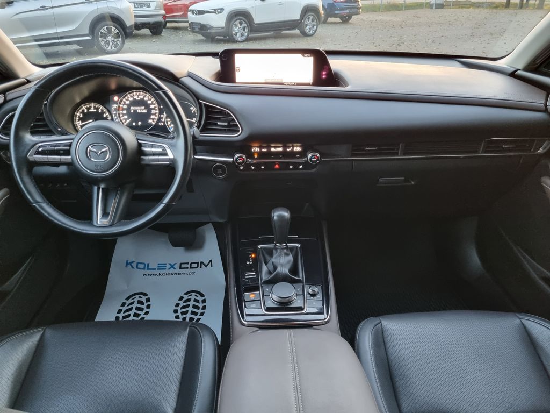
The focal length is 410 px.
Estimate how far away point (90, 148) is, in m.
0.821
